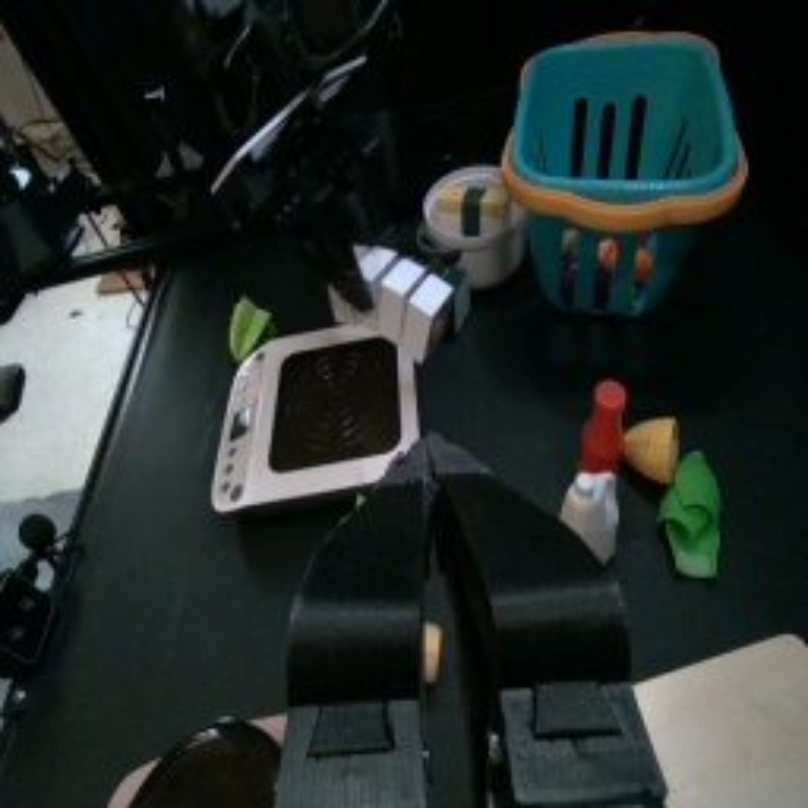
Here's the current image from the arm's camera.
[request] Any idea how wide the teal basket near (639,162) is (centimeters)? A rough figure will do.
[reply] 17 centimeters, roughly.
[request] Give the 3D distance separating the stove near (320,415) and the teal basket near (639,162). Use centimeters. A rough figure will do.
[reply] It's about 42 centimeters.
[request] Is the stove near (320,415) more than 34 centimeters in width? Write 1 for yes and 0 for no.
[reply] 0
